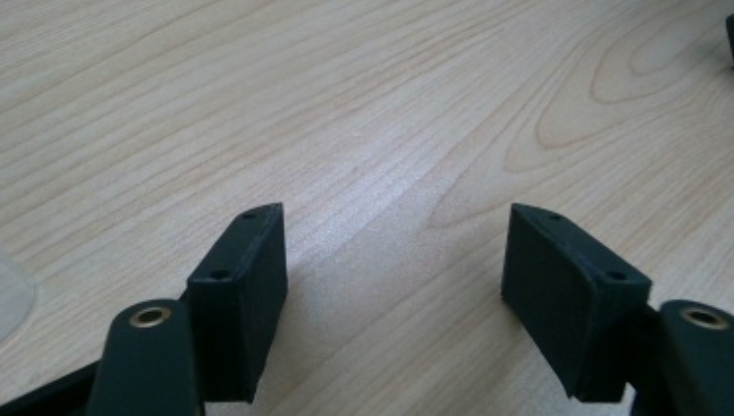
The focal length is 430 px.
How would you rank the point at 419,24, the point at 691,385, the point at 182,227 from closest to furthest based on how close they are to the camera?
the point at 691,385 < the point at 182,227 < the point at 419,24

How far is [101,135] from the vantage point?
132 mm

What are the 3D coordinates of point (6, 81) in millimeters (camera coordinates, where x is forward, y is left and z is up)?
(143, 125, 44)

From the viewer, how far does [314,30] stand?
160 millimetres

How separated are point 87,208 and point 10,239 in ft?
0.068

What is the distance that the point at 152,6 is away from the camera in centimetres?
16.6

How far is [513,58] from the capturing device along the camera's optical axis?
154 millimetres

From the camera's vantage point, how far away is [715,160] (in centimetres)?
13.2

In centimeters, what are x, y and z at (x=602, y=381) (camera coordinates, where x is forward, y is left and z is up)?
(7.0, -3.8, -2.8)

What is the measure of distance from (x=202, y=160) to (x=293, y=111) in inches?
1.29

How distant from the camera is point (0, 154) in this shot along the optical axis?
127mm

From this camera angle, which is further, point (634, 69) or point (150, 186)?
point (634, 69)

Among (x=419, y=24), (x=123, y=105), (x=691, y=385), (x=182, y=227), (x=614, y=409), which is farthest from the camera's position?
(x=419, y=24)

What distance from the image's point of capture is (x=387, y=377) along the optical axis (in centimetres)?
9.7

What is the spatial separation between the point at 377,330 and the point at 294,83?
88mm

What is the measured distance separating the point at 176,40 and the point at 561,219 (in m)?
0.145

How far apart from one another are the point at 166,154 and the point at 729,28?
0.606 ft

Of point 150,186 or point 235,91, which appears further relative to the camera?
point 235,91

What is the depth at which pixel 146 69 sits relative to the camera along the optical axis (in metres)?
0.148

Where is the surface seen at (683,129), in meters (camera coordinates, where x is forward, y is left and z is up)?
(0.138, -0.100, 0.025)

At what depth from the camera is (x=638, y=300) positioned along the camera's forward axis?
2.56 inches

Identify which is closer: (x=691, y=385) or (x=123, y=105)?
(x=691, y=385)

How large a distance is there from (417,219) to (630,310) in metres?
0.060
